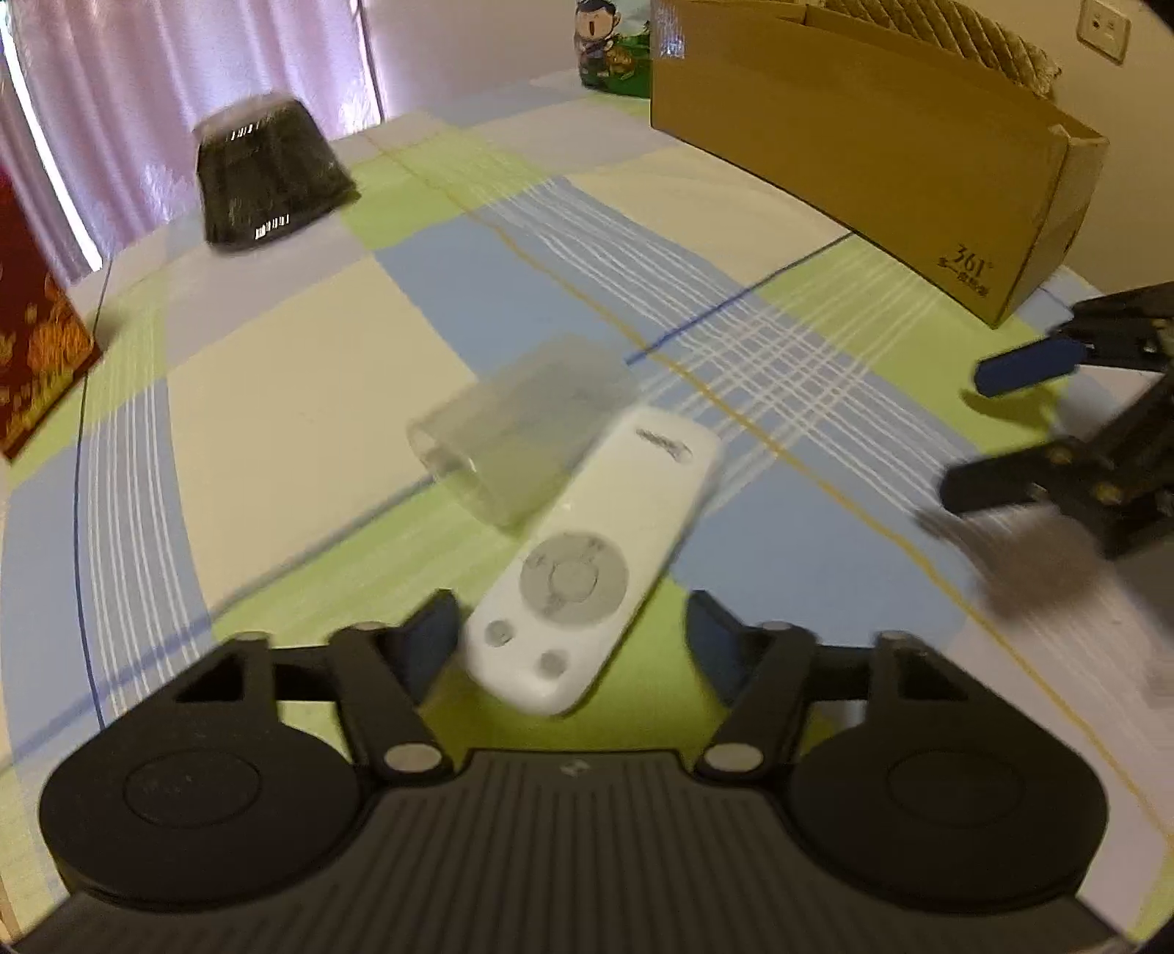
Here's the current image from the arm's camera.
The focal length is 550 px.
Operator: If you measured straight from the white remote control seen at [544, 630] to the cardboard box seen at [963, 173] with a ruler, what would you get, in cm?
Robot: ~30.8 cm
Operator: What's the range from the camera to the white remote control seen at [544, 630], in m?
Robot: ~0.150 m
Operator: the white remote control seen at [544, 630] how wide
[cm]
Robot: ~3.9 cm
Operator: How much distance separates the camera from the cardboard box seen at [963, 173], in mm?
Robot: ~210 mm
